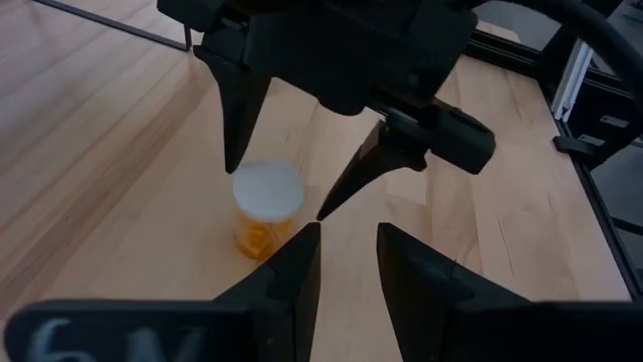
| camera depth of the spot at pixel <128, 19> | 39.3 cm |
| estimated 3D distance, the spot at pixel <214, 81> to the spot at pixel <15, 212> | 20.9 cm |
| the spot at pixel <192, 54> z-depth | 37.6 cm |
| the spot at pixel <218, 258> depth (from camera) | 23.2 cm |
| line length the spot at pixel <402, 118> to the spot at pixel <128, 19> | 39.8 cm |
| the spot at pixel <15, 212> depth value | 22.0 cm |
| camera depth of the spot at pixel <402, 118> | 16.2 cm |
